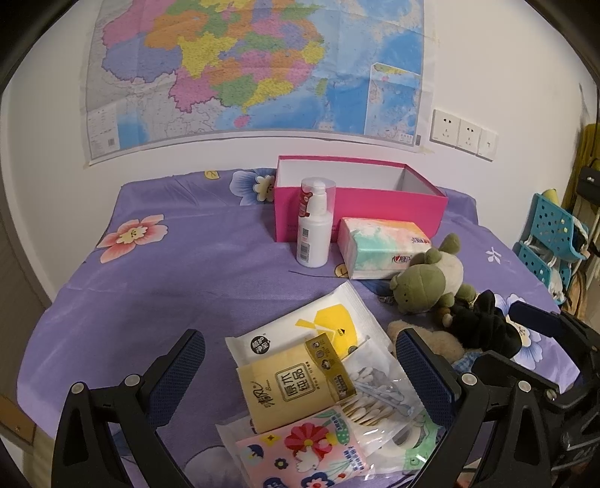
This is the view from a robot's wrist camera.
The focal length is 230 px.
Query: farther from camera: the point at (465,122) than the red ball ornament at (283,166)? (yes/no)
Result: can't see any red ball ornament
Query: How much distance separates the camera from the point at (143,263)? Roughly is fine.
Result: 0.29 metres
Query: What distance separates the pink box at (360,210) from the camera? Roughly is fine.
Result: 0.32 metres
